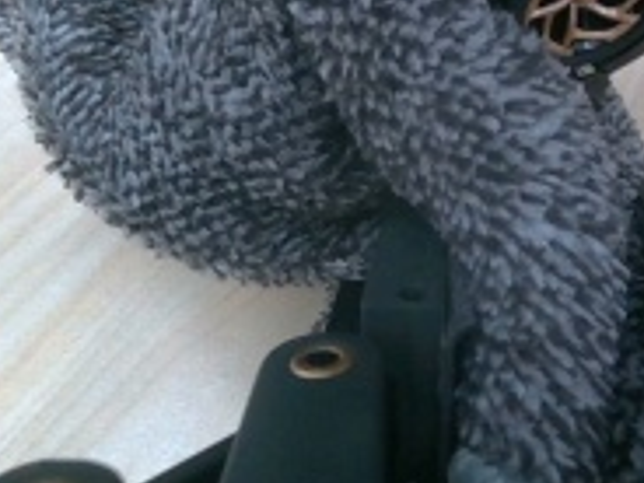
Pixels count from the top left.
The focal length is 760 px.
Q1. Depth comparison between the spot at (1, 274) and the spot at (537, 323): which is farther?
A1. spot at (1, 274)

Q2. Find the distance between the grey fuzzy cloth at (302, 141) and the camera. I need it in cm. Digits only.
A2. 8.9

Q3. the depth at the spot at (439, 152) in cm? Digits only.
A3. 7.8

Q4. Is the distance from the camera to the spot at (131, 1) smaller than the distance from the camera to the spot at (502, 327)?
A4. no

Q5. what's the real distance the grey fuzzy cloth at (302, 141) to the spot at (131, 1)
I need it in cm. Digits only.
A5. 3.1

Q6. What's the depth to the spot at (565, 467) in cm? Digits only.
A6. 7.1

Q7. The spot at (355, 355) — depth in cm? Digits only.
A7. 7.3

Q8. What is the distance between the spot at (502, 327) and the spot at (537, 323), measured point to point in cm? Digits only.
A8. 0.4

